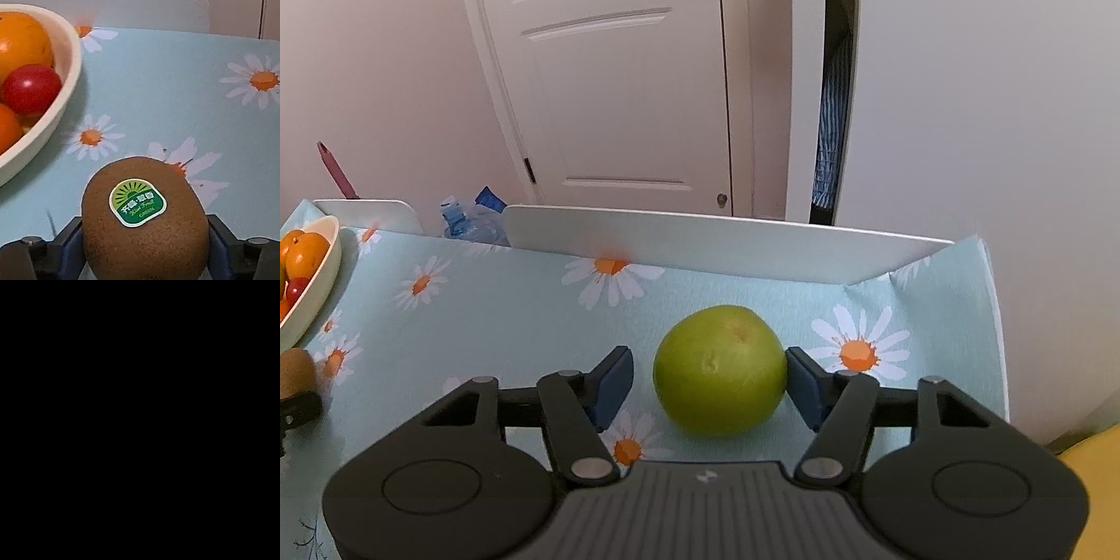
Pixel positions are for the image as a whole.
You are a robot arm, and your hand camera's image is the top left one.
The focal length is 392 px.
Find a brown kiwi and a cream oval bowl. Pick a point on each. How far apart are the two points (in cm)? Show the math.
Brown kiwi: pixel (145, 226), depth ~ 12.4 cm
Cream oval bowl: pixel (47, 135), depth ~ 19.8 cm
Difference in the image plane ~ 5.9 cm
Depth difference = 19.8 - 12.4 = 7.4 cm
Total distance = sqrt(difference in the image plane**2 + depth difference**2) = sqrt(5.9**2 + 7.4**2) = 9.5 cm
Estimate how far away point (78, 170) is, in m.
0.210
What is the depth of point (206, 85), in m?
0.251
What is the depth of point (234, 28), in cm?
125.1
